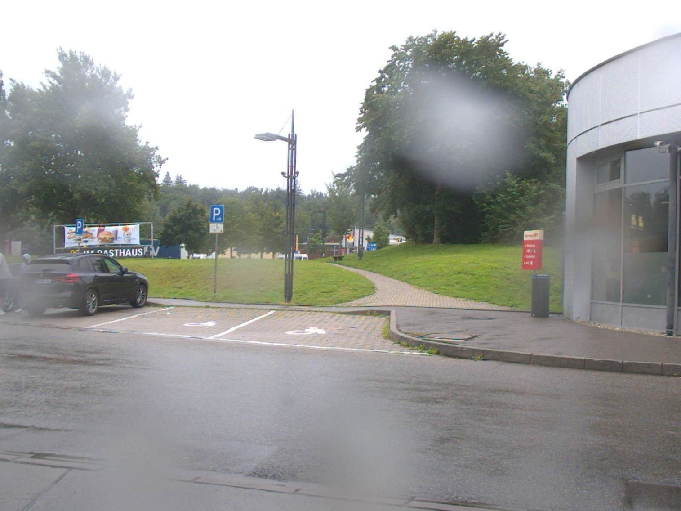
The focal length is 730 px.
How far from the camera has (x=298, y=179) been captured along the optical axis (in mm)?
23273

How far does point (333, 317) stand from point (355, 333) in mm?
3529

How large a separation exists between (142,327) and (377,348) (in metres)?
6.81

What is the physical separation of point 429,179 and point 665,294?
3273 centimetres

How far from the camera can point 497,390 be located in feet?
28.2

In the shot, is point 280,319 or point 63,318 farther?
point 63,318

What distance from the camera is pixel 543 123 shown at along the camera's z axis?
42135 millimetres

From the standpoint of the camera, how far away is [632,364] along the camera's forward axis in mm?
9946

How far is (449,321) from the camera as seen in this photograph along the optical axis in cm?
1595

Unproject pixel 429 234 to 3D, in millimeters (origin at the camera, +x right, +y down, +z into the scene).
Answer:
(6196, -1395, 50399)

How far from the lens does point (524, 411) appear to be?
7.36m

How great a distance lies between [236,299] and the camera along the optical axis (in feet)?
80.2

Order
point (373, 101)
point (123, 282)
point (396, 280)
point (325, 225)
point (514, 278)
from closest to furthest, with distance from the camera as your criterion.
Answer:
point (123, 282), point (514, 278), point (396, 280), point (373, 101), point (325, 225)

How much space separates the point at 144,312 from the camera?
70.3ft

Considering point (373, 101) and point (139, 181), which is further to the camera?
point (139, 181)

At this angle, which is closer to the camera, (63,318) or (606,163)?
(606,163)

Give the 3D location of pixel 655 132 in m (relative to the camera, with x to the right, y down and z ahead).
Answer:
(6.12, -2.27, 14.02)

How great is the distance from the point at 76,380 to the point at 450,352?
225 inches

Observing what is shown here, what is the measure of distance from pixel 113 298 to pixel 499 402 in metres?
16.0

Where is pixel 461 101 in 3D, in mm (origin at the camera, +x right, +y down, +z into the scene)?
(6947, -8395, 41561)

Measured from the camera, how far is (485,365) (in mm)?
10477

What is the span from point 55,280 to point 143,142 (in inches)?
1518

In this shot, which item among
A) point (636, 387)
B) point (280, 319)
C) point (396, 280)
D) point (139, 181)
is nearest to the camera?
point (636, 387)
